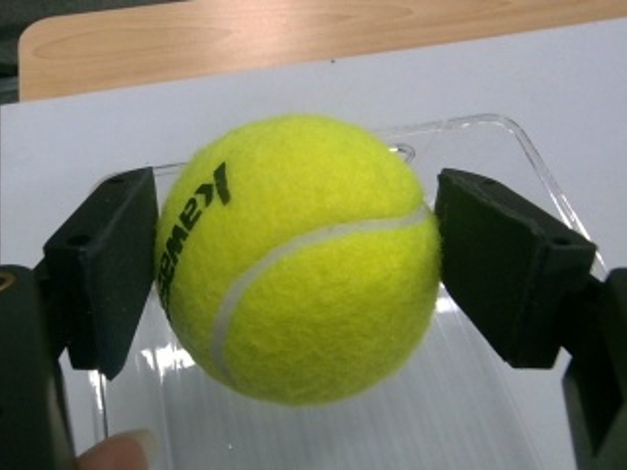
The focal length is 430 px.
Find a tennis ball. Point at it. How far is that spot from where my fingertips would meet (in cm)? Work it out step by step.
Where the fingertips would meet: at (287, 216), depth ≈ 10.8 cm
Tennis ball: at (298, 255), depth ≈ 6.6 cm
Forward = object depth - fingertip depth = 6.6 - 10.8 = -4.2 cm
Right of the fingertips ≈ 0.0 cm
Down from the fingertips ≈ 0.8 cm
Total distance = sqrt(forward^2 + right^2 + down^2) = sqrt((-4.2)^2 + 0.0^2 + 0.8^2) = 4.3 cm
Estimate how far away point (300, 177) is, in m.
0.069
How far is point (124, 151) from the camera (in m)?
0.238
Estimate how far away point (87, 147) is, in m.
0.238
